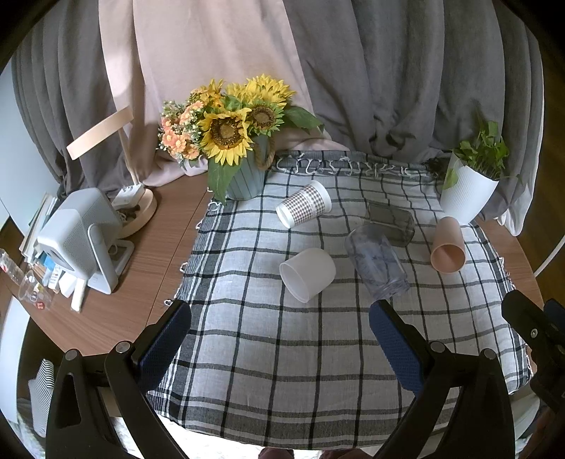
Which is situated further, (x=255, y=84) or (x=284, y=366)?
(x=255, y=84)

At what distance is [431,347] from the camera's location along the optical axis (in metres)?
0.06

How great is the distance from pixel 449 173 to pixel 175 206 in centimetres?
67.4

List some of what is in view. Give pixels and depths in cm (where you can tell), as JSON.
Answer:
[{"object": "clear plastic cup", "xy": [377, 260]}, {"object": "white cup", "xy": [307, 274], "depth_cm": 29.1}, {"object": "checked paper cup", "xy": [304, 204], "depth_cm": 40.0}, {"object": "dark glass tumbler", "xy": [390, 221]}, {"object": "white potted plant", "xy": [468, 192]}, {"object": "checked cloth", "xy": [283, 339], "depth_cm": 29.0}]

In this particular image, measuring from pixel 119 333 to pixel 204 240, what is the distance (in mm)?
262

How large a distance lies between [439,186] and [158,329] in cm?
67.9

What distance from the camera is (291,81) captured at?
0.40 m

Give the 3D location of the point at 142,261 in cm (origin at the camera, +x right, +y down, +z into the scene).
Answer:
(-30.1, 4.7, 40.8)

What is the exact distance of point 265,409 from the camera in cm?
22.2

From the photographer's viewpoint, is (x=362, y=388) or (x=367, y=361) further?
(x=367, y=361)

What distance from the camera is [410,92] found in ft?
1.14

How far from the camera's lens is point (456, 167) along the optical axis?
0.34m

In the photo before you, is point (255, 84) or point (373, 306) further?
point (255, 84)

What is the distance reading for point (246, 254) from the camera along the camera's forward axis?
392 millimetres

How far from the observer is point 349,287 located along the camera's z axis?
33.7cm

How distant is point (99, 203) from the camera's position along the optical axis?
300mm

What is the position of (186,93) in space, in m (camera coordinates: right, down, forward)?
(-0.217, -0.343, 0.389)

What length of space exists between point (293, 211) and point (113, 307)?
0.42 metres
